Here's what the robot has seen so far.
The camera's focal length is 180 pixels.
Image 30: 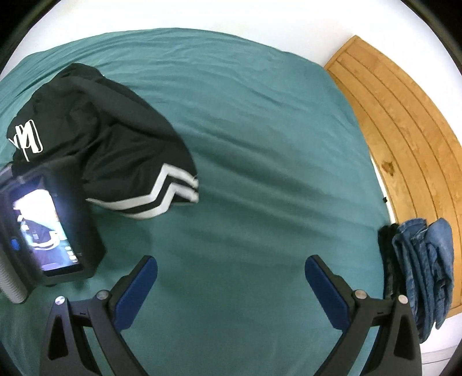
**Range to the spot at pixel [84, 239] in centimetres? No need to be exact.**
Roughly 10 cm from the viewpoint.

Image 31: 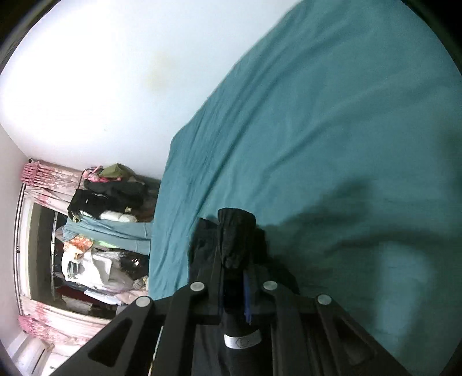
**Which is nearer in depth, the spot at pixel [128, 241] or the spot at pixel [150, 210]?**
The spot at pixel [128, 241] is the nearer one.

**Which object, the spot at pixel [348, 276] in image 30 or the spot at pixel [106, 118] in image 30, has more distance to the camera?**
The spot at pixel [348, 276] in image 30 is the farther one.

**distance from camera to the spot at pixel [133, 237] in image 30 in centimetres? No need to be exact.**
Close to 18 cm.

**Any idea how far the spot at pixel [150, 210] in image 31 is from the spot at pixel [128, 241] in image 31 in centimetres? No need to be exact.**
approx 39 cm

